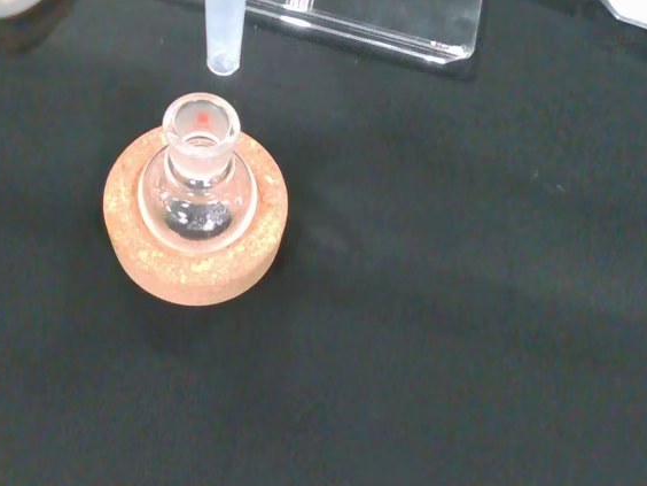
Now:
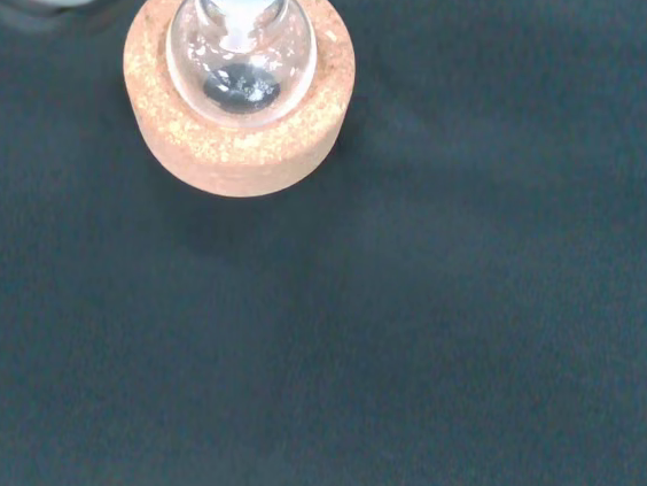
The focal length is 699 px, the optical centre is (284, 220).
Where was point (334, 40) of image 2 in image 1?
[271, 183]
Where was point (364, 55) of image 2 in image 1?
[298, 187]
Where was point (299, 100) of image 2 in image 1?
[244, 231]
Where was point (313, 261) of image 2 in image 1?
[255, 359]
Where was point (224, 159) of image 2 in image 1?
[183, 280]
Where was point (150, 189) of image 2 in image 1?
[122, 299]
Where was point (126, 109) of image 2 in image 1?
[103, 233]
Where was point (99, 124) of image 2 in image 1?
[80, 245]
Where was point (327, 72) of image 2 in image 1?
[265, 209]
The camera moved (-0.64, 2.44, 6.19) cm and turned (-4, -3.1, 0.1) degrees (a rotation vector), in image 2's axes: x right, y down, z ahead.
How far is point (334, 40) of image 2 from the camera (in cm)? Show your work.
In image 1: (271, 183)
Lens distortion: small
With the camera's turn undone = (271, 183) rotated by (4, 3.1, -0.1) degrees = (309, 134)
Shift in y = 134 - 40 = 94 px
Pixels from centre = 134 - 220 = -86 px
Depth = (focal length * move down - pixels from centre * move ahead) / shift = (699 * 2.44 - (-86) * 6.19) / 94 = (1705.56 - (-532.34)) / 94 = 2237.9 / 94 = 23.8 cm
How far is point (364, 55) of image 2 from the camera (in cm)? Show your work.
In image 1: (298, 187)
Lens distortion: small
With the camera's turn undone = (298, 187) rotated by (4, 3.1, -0.1) degrees = (336, 138)
Shift in y = 138 - 55 = 83 px
Pixels from centre = 138 - 220 = -82 px
Depth = (focal length * move down - pixels from centre * move ahead) / shift = (699 * 2.44 - (-82) * 6.19) / 83 = (1705.56 - (-507.58)) / 83 = 2213.14 / 83 = 26.7 cm
